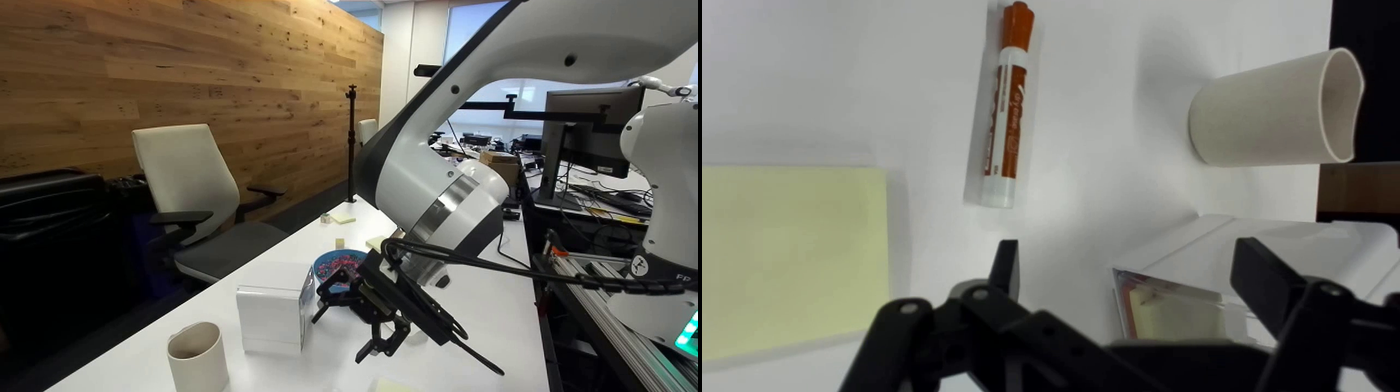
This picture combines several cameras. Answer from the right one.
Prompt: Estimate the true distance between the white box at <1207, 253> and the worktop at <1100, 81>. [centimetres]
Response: 14.0 cm

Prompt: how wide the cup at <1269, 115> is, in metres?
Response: 0.074 m

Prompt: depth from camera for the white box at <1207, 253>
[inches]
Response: 10.7 in

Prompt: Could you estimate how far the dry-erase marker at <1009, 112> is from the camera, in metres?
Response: 0.221 m

